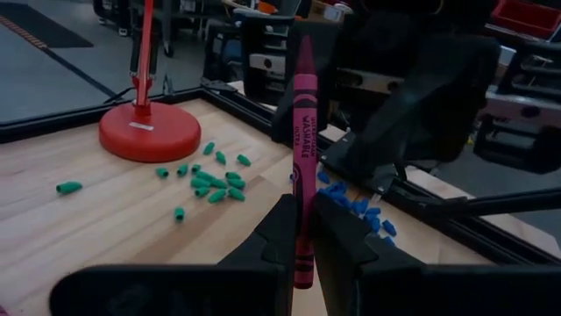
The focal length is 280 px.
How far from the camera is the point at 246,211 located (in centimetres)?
37.4

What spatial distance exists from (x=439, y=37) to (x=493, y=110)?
0.155 ft

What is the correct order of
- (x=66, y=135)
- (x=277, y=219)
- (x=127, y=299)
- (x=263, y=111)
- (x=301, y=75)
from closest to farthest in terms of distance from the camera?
(x=127, y=299) < (x=277, y=219) < (x=301, y=75) < (x=66, y=135) < (x=263, y=111)

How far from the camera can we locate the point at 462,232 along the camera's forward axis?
43.3 cm

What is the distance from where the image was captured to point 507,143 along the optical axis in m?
0.150

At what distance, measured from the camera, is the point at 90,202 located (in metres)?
0.319

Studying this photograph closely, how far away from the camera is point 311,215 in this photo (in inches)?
3.92

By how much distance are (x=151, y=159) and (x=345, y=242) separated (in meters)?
0.386

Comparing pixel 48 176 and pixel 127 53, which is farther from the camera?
pixel 127 53

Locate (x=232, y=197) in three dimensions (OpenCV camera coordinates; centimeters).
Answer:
(-6.8, 4.9, 38.7)

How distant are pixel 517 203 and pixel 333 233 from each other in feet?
1.405

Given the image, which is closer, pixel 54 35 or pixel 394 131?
pixel 394 131

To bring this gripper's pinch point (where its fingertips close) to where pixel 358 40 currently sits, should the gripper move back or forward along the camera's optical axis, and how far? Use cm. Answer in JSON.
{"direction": "forward", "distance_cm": 5.5}

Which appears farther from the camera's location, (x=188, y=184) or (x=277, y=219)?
(x=188, y=184)

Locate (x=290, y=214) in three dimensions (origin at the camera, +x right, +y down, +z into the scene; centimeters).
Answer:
(0.2, 1.6, 8.6)

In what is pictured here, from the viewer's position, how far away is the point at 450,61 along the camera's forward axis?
126 mm

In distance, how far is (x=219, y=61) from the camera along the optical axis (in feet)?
9.146

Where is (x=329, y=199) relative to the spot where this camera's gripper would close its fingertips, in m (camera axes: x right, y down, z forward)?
(0.006, -0.005, -0.010)

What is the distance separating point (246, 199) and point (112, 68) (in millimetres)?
2786

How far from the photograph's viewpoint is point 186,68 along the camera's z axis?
3029 mm

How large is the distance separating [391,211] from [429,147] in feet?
1.113

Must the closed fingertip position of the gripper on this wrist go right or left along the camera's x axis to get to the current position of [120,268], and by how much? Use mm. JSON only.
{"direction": "left", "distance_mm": 29}

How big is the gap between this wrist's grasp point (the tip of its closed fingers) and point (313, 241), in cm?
1.4

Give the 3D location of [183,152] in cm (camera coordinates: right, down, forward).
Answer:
(-14.8, -1.3, 42.4)

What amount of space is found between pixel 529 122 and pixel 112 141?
1.441 ft

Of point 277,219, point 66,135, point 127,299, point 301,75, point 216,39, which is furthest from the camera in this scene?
point 216,39

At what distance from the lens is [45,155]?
35.9 cm
